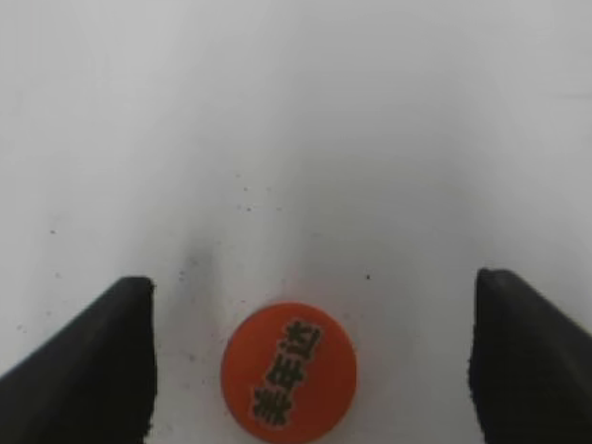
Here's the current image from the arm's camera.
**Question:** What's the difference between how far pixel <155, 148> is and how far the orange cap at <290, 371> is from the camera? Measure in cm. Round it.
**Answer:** 2 centimeters

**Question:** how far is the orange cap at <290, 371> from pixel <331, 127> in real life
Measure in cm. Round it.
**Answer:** 6 centimeters

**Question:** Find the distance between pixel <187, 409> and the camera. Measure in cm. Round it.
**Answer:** 15 centimeters

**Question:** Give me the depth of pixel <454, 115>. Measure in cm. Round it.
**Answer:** 16 centimeters

